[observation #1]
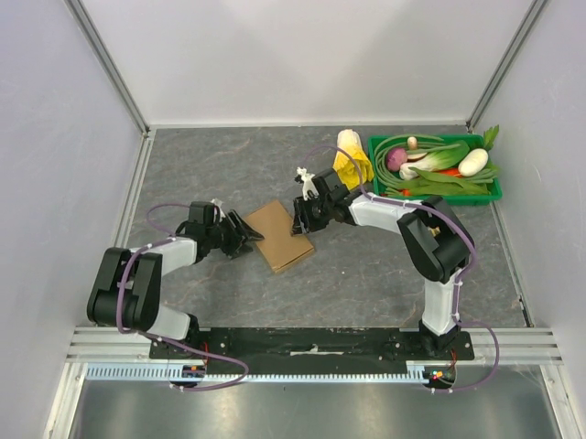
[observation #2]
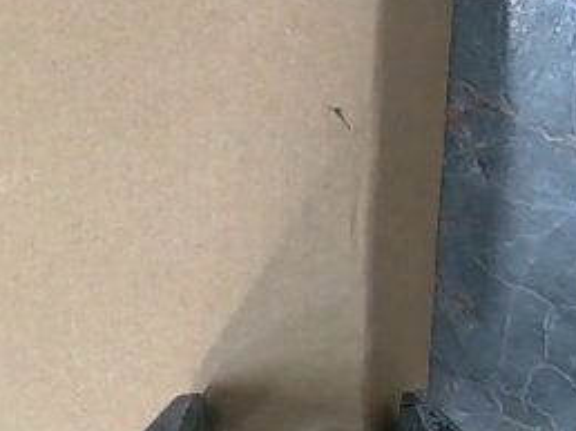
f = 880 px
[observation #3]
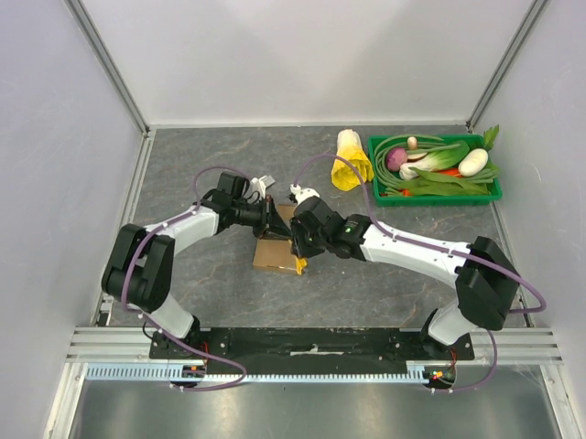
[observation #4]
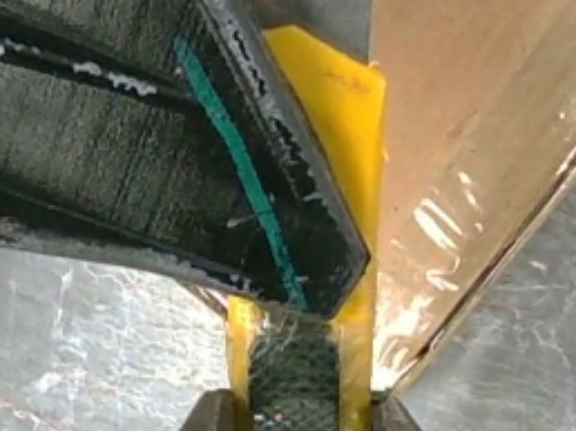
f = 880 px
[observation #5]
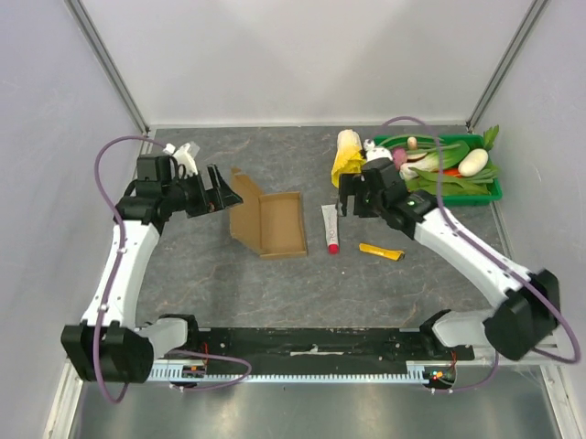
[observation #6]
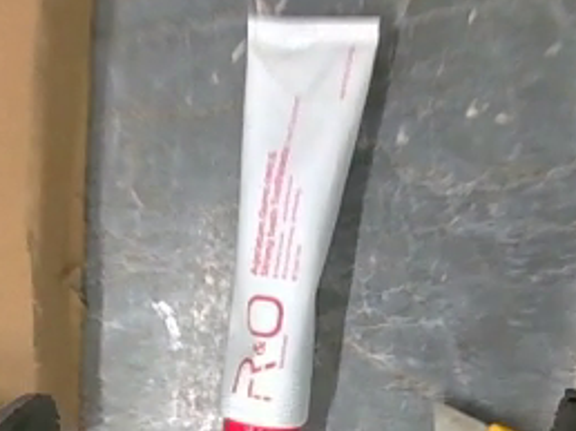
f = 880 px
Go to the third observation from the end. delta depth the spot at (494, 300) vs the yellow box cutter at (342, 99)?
about 11.7 centimeters
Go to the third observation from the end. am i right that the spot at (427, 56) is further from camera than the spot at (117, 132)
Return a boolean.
true
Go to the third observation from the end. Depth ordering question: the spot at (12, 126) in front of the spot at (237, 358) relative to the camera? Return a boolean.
true
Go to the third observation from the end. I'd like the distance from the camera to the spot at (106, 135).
about 10.7 centimeters
